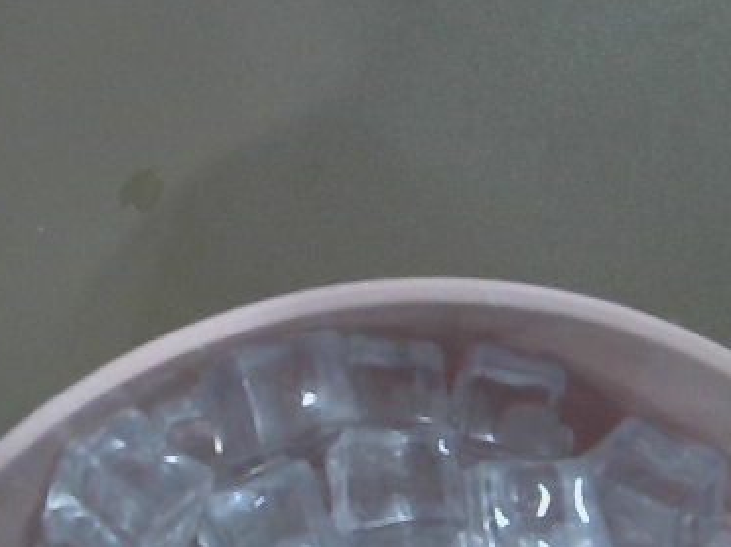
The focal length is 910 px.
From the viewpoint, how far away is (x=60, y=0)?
0.225m

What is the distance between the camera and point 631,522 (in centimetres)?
19.0

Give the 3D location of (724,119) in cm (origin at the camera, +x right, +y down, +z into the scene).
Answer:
(9.3, -4.0, 24.6)

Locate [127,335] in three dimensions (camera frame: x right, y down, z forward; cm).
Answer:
(-6.2, 1.6, 23.1)

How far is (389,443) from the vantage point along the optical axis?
7.25 inches

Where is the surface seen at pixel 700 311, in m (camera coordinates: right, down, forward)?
(0.088, 0.010, 0.248)

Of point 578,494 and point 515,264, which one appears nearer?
point 578,494

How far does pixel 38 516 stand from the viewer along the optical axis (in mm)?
174

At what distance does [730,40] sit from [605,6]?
0.110ft

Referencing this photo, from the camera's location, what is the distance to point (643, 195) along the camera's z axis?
244 millimetres

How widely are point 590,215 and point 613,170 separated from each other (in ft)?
0.043

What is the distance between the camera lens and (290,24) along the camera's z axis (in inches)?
9.14

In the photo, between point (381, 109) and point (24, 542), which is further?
point (381, 109)

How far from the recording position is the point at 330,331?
0.598 ft

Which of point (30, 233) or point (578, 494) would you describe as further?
point (30, 233)

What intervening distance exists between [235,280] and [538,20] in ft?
0.335

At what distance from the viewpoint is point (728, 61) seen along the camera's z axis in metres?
0.245

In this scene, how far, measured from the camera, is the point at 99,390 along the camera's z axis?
0.170 metres

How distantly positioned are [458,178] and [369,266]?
0.032m

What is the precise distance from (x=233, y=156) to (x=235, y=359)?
74 mm
